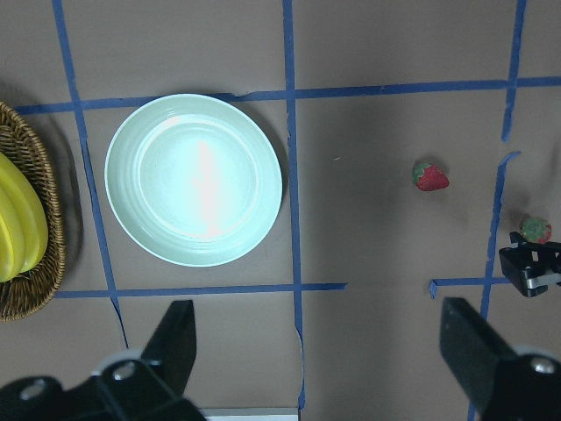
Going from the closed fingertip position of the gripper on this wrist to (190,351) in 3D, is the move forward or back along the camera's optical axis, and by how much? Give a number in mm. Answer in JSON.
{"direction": "back", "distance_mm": 22}

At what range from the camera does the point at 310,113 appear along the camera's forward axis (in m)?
0.45

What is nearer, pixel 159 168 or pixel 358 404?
pixel 159 168

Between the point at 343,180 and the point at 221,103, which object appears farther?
the point at 343,180

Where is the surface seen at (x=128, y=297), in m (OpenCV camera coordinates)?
(-0.205, 0.115, 0.529)

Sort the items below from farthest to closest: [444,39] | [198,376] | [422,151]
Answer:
[198,376], [422,151], [444,39]

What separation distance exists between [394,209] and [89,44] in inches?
15.06

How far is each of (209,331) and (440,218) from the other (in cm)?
32.8

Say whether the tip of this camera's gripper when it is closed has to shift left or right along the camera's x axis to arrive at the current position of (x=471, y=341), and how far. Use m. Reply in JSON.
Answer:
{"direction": "right", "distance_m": 0.043}

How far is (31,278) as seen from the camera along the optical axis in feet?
1.64

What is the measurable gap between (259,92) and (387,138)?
15.0cm

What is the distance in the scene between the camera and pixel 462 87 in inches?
17.34

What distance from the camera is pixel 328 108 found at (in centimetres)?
45.0

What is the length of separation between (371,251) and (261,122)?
203 millimetres

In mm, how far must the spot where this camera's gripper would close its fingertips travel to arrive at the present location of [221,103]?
319

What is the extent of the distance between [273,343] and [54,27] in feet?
1.48

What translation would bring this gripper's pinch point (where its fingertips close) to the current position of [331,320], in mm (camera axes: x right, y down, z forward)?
(46, 107, 375)

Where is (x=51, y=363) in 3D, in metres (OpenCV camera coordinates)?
(-0.326, 0.213, 0.563)

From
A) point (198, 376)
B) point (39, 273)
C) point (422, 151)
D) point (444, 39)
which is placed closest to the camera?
point (444, 39)

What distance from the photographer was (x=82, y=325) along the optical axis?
543 mm

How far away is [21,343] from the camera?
554 millimetres

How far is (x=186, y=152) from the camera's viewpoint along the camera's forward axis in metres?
0.46

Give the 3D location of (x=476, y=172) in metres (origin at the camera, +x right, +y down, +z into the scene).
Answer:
(0.216, -0.042, 0.470)

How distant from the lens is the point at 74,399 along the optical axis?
0.10 m

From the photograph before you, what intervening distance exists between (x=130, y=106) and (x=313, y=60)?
0.677 ft

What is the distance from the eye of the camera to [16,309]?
49.9cm

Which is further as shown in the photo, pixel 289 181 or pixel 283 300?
pixel 283 300
